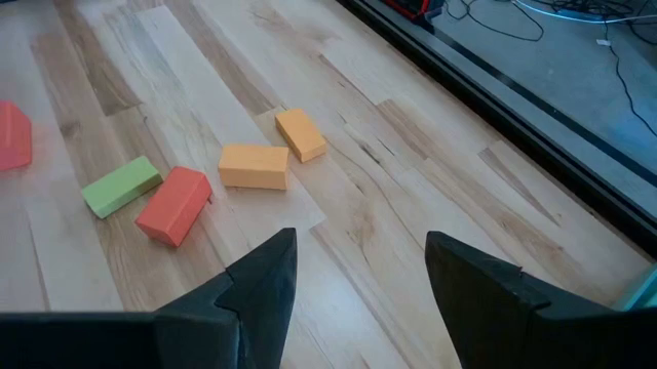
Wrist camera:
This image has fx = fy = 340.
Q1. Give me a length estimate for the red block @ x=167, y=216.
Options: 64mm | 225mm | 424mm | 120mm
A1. 64mm

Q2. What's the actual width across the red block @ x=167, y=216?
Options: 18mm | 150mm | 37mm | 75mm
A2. 37mm

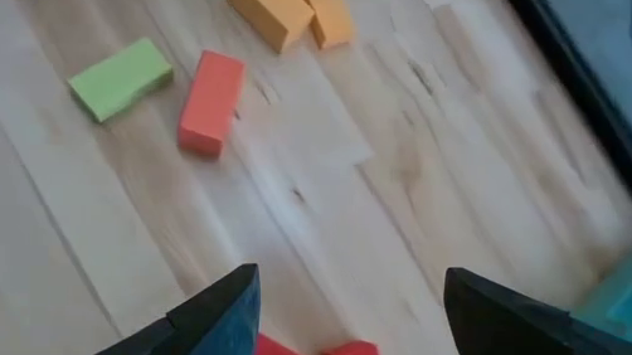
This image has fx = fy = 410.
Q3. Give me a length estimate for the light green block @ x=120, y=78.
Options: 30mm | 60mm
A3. 60mm

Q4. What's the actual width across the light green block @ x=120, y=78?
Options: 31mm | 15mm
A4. 31mm

